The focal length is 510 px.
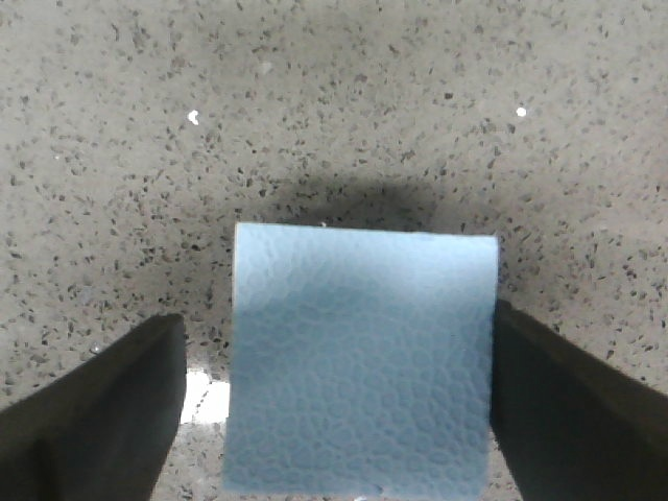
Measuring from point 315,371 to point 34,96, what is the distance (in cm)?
13.7

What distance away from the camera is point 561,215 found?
0.585 feet

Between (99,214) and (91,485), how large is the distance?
0.118 meters

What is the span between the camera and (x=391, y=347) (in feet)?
0.375

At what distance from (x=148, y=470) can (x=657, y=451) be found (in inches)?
3.06

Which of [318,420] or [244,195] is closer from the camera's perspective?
[318,420]

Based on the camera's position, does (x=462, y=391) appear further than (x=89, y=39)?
No

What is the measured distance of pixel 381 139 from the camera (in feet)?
0.582

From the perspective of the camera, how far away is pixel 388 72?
17.8 cm

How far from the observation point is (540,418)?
9.0 cm

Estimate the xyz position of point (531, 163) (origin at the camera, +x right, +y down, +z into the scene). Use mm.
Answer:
(68, -22, 179)

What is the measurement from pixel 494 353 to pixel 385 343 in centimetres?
2.3

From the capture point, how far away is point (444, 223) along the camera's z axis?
177mm

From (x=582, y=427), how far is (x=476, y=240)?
0.047 metres

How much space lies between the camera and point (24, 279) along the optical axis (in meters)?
0.172

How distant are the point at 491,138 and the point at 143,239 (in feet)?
0.407

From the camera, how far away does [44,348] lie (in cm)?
17.1

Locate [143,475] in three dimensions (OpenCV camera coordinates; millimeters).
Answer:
(-32, 42, 87)

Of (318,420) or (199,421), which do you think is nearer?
(318,420)

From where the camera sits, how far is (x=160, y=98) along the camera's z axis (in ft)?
0.576

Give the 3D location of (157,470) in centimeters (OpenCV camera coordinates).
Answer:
(-3.2, 4.4, 9.4)
